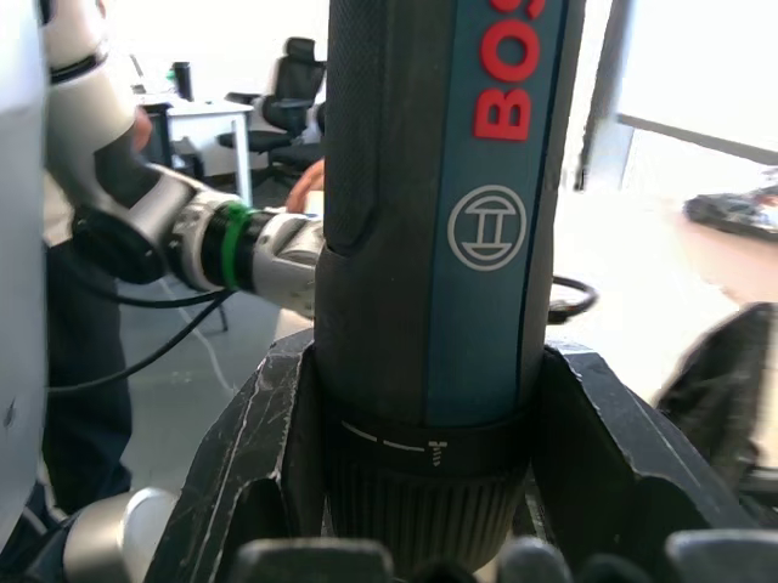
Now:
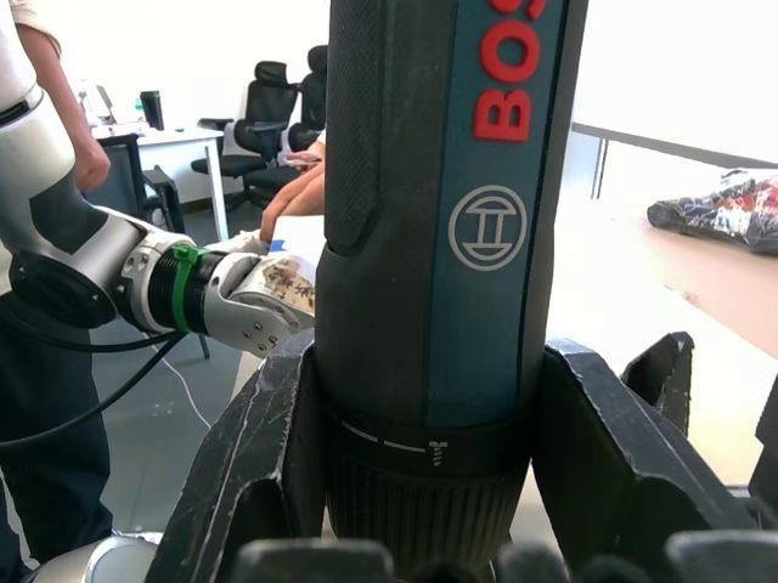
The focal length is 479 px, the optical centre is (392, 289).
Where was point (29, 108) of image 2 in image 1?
[96, 62]
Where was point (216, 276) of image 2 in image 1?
[265, 235]
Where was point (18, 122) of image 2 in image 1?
[88, 75]
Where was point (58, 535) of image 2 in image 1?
[82, 488]
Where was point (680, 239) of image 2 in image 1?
[719, 235]
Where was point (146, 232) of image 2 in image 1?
[197, 191]
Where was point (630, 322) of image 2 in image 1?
[666, 312]
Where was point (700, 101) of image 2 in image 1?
[746, 95]
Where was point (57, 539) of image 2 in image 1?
[81, 491]
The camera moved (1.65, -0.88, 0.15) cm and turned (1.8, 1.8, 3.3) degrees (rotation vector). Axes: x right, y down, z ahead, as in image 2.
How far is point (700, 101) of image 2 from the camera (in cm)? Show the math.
Match in image 1: (746, 95)
Lens distortion: small
Without the rotation = (746, 95) rotated by (-1.8, -1.8, -3.3) degrees = (708, 97)
Disparity in x = 708 - 700 = 8 px, too small to triangulate
Depth by eye ~ 95.1 cm
